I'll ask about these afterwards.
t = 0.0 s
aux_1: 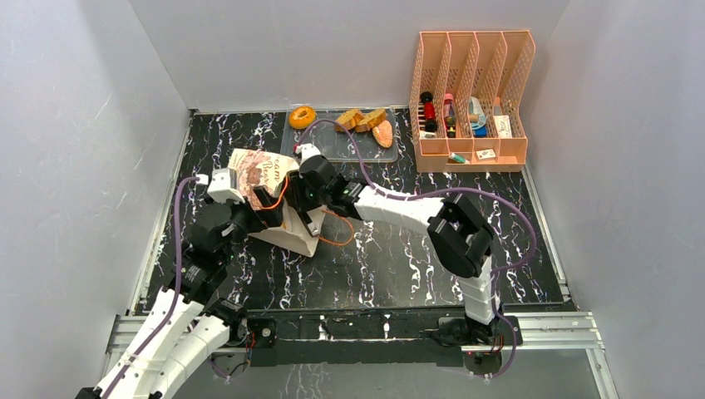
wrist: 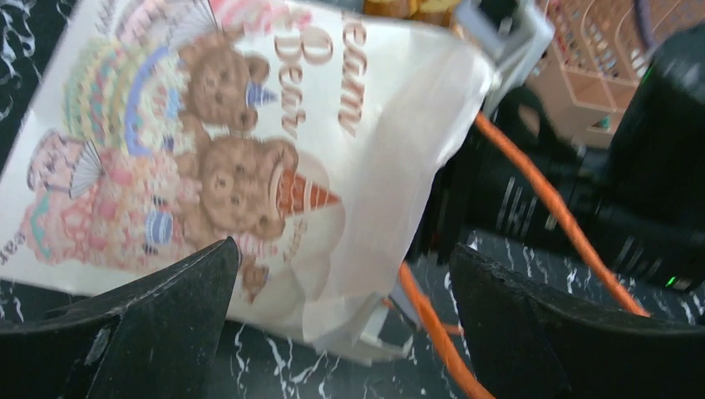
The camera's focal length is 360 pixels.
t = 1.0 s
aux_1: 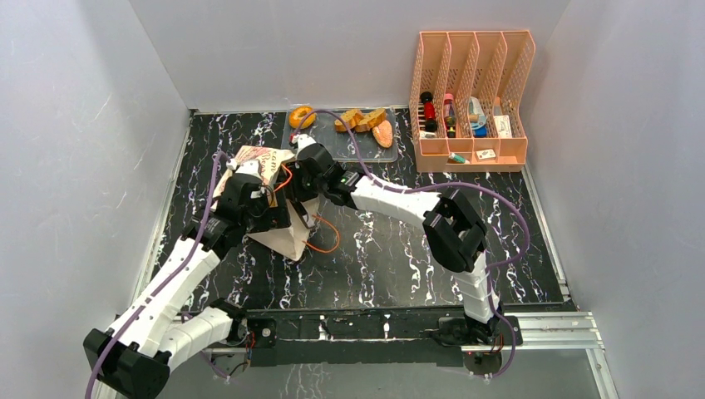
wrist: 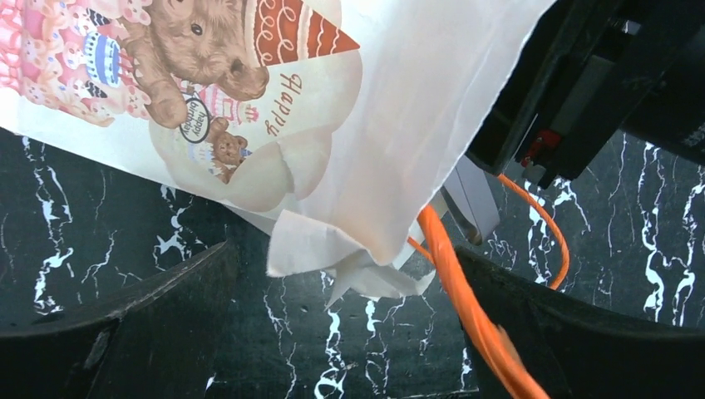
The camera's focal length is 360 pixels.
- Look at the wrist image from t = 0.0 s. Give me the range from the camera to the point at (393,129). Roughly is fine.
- The camera is 175 mm from the point at (393,129).
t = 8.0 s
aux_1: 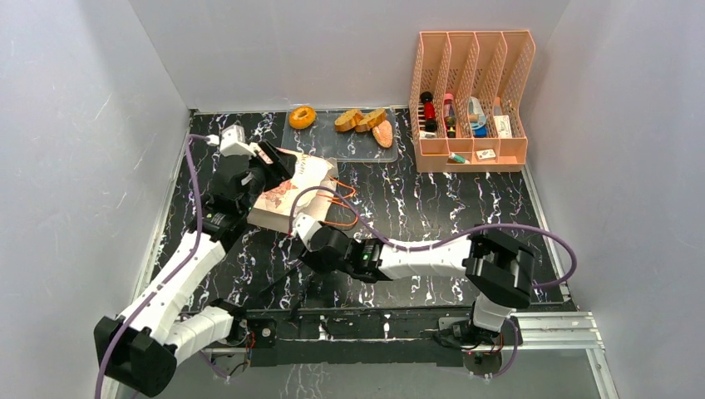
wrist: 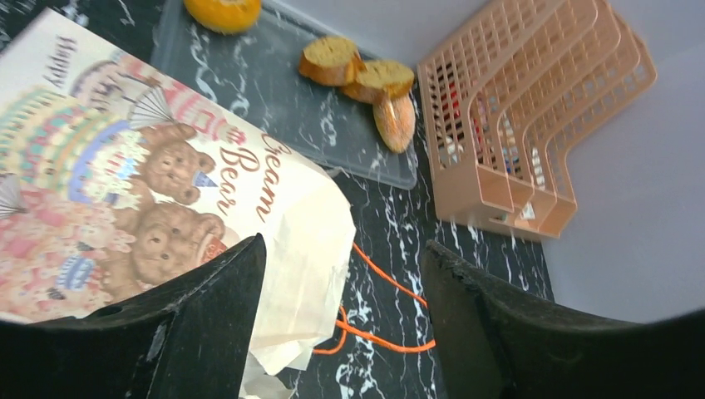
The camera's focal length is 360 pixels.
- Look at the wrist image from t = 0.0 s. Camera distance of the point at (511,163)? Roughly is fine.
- Maybe 185 mm.
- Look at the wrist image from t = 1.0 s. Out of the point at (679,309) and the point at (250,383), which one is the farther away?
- That would be the point at (679,309).
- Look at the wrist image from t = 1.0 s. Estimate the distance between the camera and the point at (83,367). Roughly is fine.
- Looks like 63 mm.
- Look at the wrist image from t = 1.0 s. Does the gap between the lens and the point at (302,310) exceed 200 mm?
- yes
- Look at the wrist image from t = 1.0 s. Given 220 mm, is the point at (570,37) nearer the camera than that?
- yes
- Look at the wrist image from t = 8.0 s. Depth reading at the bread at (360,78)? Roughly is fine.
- Close to 524 mm.
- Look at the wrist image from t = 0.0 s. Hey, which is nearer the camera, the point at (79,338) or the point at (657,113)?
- It looks like the point at (79,338) is nearer.
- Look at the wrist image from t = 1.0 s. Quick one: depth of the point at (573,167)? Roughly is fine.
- It's roughly 116 mm from the lens.
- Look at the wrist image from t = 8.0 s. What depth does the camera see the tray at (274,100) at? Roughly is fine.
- The camera is 473 mm from the tray at (274,100).
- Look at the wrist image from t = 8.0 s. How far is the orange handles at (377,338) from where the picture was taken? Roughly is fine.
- It's about 448 mm away.
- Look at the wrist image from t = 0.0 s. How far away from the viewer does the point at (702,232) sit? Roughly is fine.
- I'd estimate 148 mm.
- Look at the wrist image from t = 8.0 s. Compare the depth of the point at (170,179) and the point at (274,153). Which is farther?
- The point at (274,153), it's more distant.
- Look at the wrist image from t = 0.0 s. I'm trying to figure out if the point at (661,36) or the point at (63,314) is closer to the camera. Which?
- the point at (63,314)
